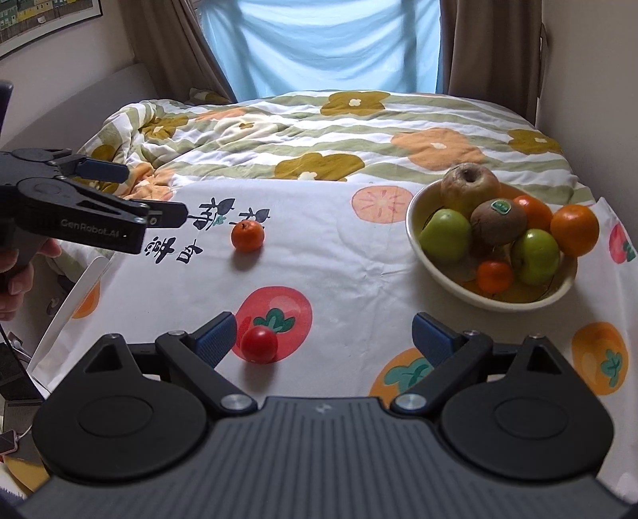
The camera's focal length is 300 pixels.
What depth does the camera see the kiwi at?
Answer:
Around 23.6 cm.
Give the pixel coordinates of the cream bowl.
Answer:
(498, 305)
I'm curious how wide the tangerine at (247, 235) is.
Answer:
Around 3.8 cm.
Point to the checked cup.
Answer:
I don't see a checked cup.
